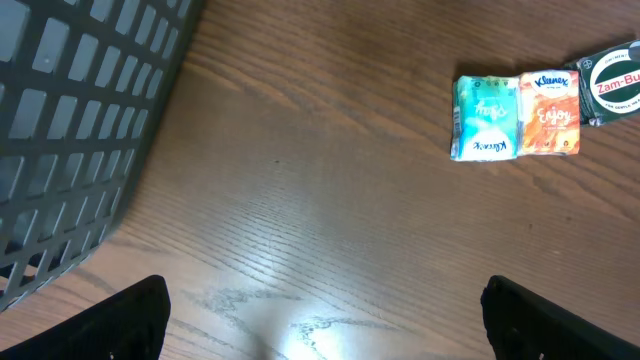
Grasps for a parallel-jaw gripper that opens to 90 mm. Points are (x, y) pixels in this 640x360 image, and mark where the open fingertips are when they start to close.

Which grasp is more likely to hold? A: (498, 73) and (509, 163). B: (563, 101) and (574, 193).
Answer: A

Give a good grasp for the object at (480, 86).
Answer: [[505, 69], [506, 165]]

